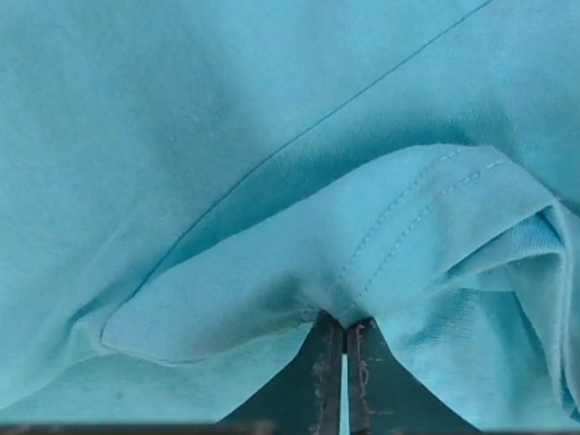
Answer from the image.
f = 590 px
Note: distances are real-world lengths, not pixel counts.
Distance of the spot at (x=260, y=370) relative to the spot at (x=129, y=37)? Answer in a sentence.
=> A string stretched from the spot at (x=129, y=37) to the spot at (x=260, y=370) would measure 9.7 centimetres.
Could you estimate how far the spot at (x=166, y=85) is from the camera? Answer in a sentence.
=> In this image, the depth of the spot at (x=166, y=85) is roughly 15.4 centimetres.
8 centimetres — is the spot at (x=260, y=370) closer than that to the camera?
=> No
How far does the spot at (x=465, y=194) lie from the point of view of this shot? Answer in a sentence.
=> Relative to the camera, the spot at (x=465, y=194) sits at a depth of 14.1 centimetres.
what is distance between the spot at (x=410, y=304) and the spot at (x=384, y=120)
Answer in a sentence.
=> From the spot at (x=410, y=304) to the spot at (x=384, y=120) it is 4.9 centimetres.
